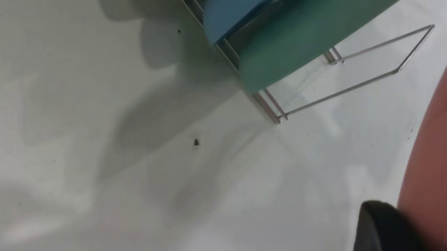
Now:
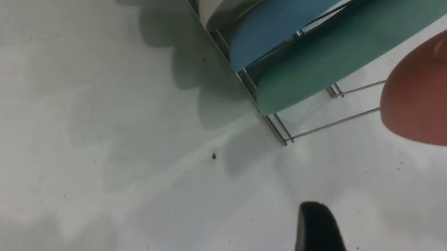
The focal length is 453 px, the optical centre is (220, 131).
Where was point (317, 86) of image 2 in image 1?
[305, 57]
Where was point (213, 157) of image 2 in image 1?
[196, 143]
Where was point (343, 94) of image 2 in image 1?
[343, 59]
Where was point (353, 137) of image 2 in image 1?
[357, 108]
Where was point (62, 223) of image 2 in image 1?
[19, 233]
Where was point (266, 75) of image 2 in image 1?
[247, 46]
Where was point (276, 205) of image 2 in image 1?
[271, 191]
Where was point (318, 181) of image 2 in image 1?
[318, 160]
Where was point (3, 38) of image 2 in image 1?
out of view
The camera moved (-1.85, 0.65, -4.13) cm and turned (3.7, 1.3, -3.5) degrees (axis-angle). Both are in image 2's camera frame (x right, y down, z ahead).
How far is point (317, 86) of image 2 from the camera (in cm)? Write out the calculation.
Match in image 1: (305, 57)
Lens distortion: small
With the camera's turn undone = (305, 57) rotated by (-3.7, -1.3, 3.5) degrees = (297, 92)
Disparity in x = 297 - 317 = -20 px
Pixels from centre = 297 - 220 = 77 px
Depth = (focal length * move right - pixels from centre * move ahead) / disparity = (453 * (-1.85) - 77 * (-4.13)) / (-20) = (-838.05 - (-318.01)) / (-20) = -520.04 / (-20) = 26.0 cm
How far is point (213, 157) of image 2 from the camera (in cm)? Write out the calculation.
Match in image 1: (196, 143)
Lens distortion: small
With the camera's turn undone = (196, 143) rotated by (-3.7, -1.3, 3.5) degrees = (184, 171)
Disparity in x = 184 - 213 = -29 px
Pixels from centre = 184 - 220 = -36 px
Depth = (focal length * move right - pixels from centre * move ahead) / disparity = (453 * (-1.85) - (-36) * (-4.13)) / (-29) = (-838.05 - 148.68) / (-29) = -986.73 / (-29) = 34.0 cm
